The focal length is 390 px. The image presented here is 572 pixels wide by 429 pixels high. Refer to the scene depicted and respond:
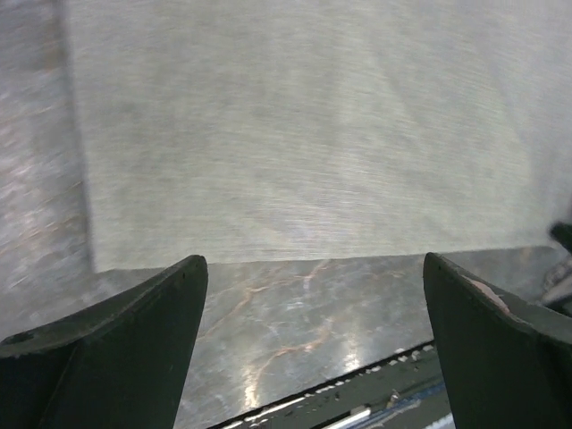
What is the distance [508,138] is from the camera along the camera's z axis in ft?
1.16

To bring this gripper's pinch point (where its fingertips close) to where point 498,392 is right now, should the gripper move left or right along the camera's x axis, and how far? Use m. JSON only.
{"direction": "right", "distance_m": 0.038}

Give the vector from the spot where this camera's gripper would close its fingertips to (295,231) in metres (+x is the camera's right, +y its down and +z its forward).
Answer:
(-0.003, -0.007, 0.137)

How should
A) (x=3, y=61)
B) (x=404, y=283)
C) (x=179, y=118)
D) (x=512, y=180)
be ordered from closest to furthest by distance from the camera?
(x=3, y=61), (x=179, y=118), (x=404, y=283), (x=512, y=180)

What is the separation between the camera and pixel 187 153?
0.786ft

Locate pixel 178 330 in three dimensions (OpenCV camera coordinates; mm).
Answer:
(-33, 35, 121)

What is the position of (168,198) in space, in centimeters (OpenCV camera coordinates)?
(-7.1, -1.0, 24.3)

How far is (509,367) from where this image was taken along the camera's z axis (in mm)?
78

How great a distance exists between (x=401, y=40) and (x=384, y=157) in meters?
0.09

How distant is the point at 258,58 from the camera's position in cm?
24.0

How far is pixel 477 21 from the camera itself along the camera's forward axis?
0.982 ft

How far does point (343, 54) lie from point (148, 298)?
0.22m

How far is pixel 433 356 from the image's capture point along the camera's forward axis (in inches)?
15.76

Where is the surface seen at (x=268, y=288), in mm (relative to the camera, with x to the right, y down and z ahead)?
(-13, 55, 291)

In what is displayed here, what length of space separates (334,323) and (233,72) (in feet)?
0.70

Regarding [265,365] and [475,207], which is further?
[475,207]

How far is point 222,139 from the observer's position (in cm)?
24.5

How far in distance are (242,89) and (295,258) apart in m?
0.13

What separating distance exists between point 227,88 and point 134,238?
0.11 meters

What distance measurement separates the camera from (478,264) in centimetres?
39.0

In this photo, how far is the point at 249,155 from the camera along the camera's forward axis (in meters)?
0.26

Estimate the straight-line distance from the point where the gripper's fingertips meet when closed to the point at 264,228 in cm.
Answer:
12.9

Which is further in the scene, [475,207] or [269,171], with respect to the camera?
[475,207]

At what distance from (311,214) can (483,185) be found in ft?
0.61

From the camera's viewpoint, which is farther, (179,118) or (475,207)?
(475,207)

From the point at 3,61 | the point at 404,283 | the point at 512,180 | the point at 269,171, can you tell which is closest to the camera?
the point at 3,61

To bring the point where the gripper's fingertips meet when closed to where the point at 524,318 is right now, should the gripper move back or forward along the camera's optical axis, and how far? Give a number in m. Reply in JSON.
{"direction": "back", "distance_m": 0.067}
